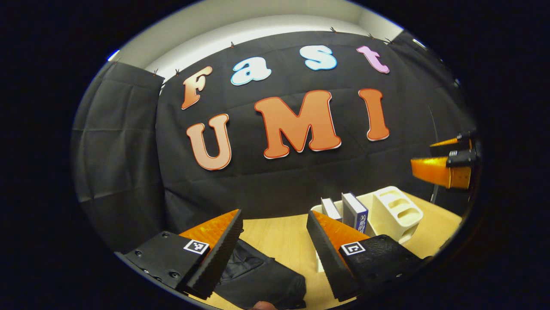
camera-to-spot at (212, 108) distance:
691 millimeters
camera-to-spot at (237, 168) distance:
730 millimeters
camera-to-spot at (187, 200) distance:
803 millimeters
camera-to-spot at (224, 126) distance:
688 millimeters
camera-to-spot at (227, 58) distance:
616 millimeters
